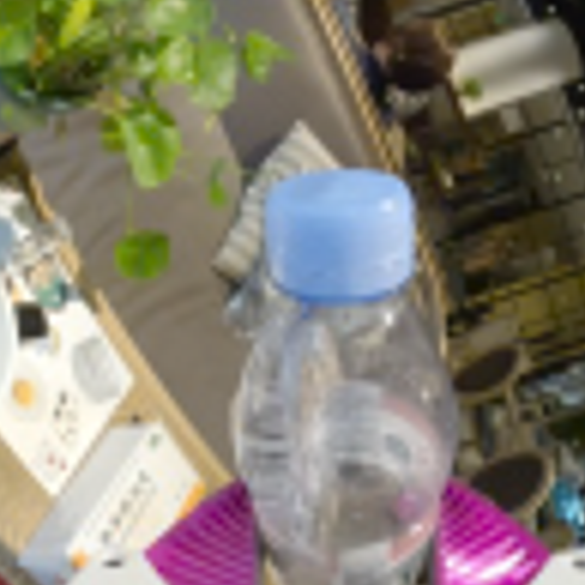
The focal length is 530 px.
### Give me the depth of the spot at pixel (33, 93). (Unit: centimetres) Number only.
27

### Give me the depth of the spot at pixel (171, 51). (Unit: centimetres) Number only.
25

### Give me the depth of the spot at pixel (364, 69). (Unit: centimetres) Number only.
143

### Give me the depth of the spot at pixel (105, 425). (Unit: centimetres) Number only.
41

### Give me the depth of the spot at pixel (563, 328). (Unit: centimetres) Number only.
592

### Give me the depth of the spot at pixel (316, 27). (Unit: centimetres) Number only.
117

